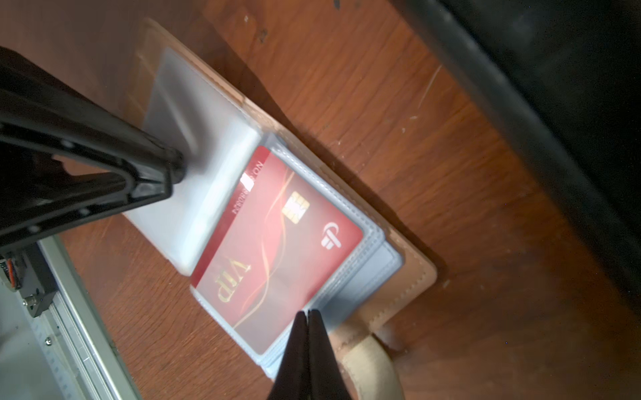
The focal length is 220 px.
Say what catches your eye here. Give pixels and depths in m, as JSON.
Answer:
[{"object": "card holder", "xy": [416, 277], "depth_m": 0.084}, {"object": "red VIP card", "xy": [277, 242], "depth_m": 0.102}]

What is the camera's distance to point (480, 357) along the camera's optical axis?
8.3 cm

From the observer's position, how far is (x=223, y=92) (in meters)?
0.103

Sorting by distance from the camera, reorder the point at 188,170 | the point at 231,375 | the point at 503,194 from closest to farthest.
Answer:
the point at 503,194 < the point at 188,170 < the point at 231,375

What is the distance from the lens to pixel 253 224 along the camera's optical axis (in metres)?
0.105

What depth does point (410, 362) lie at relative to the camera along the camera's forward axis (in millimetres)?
94

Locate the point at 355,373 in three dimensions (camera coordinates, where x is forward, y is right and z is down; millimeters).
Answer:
(99, 20, 74)

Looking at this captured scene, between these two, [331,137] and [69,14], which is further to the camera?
[69,14]

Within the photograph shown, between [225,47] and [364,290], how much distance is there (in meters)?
0.122

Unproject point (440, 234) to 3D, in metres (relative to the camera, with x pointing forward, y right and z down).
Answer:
(0.082, 0.048, 0.014)

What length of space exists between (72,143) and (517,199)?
0.157m

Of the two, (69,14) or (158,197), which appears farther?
(69,14)

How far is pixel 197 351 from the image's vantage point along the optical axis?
0.156m

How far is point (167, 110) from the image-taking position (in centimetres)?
12.0

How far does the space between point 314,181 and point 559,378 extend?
0.103 metres

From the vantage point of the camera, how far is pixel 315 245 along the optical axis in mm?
95

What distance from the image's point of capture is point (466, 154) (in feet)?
0.248

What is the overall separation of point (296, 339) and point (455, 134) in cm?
8.4
